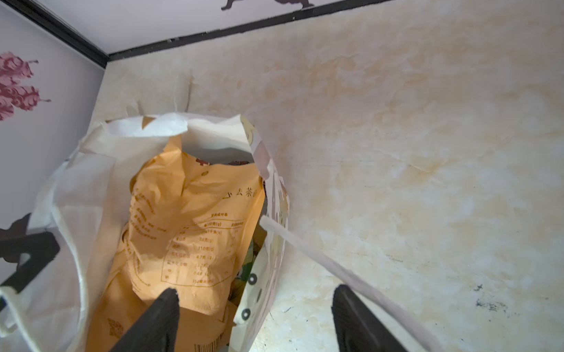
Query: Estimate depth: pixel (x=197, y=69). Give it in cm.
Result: 50.2cm
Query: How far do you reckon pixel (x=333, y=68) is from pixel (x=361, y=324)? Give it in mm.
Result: 396mm
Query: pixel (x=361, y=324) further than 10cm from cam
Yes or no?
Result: no
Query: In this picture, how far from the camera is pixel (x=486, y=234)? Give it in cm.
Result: 30.3cm
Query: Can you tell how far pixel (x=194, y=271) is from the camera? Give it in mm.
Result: 166mm
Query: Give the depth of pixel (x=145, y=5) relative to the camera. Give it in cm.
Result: 48.4cm
